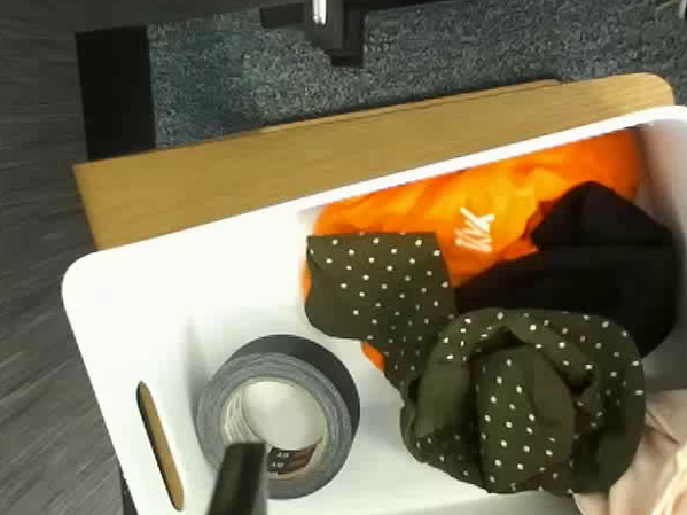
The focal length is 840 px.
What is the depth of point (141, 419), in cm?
56.1
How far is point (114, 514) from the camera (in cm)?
114.8
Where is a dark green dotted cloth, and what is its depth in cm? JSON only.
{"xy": [529, 397], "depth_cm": 55.0}
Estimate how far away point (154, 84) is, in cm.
129.3
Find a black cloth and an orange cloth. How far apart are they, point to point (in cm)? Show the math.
Black cloth: pixel (595, 272), depth ≈ 53.7 cm
Orange cloth: pixel (483, 197), depth ≈ 55.0 cm
Gap in the image plane ≈ 8.6 cm
Depth gap = 55.0 - 53.7 = 1.3 cm
Total distance = √(gap in the image plane² + depth gap²) = √(8.6² + 1.3²) = 8.7 cm
